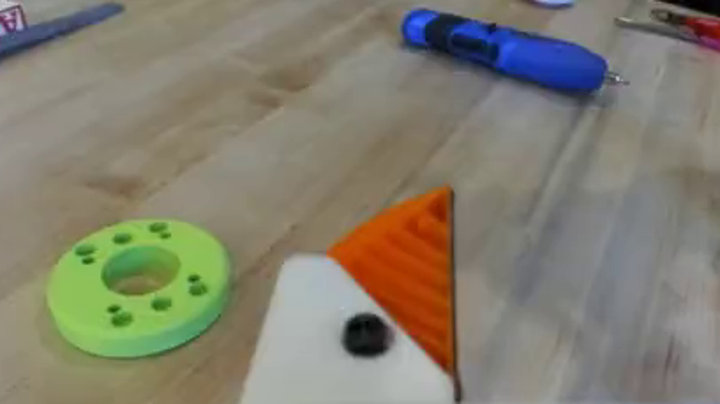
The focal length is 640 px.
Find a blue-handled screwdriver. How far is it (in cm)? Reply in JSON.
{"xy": [505, 50], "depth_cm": 61.2}
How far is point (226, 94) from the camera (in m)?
0.53
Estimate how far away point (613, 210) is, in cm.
48.3
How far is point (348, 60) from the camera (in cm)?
61.6
